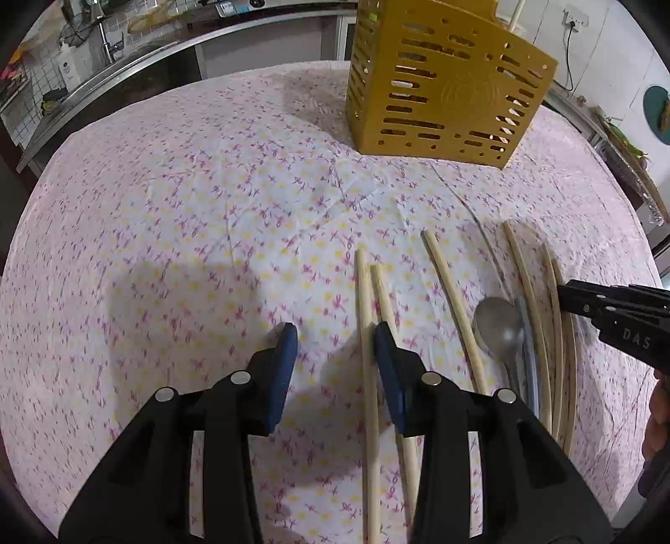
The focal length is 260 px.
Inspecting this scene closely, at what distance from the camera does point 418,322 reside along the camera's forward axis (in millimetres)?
131

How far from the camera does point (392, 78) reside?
0.130 metres

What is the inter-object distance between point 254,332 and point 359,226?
8.6cm

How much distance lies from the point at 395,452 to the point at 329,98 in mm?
289

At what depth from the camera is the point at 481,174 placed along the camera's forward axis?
193mm

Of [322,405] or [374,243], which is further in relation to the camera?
[374,243]

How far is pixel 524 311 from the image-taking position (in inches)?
5.32

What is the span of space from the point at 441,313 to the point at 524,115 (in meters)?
0.186

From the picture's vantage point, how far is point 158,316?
117 millimetres

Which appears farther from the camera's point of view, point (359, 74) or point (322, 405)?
point (359, 74)

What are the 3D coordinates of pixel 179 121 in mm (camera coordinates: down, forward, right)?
(-148, 198, -157)

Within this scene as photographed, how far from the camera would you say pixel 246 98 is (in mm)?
214

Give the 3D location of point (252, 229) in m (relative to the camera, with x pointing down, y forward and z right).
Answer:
(-0.022, 0.147, -0.048)

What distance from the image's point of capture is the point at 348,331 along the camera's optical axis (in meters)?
0.127

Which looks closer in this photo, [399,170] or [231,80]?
[399,170]

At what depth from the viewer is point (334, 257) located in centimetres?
14.5

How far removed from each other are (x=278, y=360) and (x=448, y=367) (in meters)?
0.090

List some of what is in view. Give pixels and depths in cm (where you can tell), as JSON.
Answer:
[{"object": "grey spoon", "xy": [498, 324], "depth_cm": 13.0}, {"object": "yellow slotted utensil holder", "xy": [443, 90], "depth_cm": 13.6}, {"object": "sink", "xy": [104, 75]}]
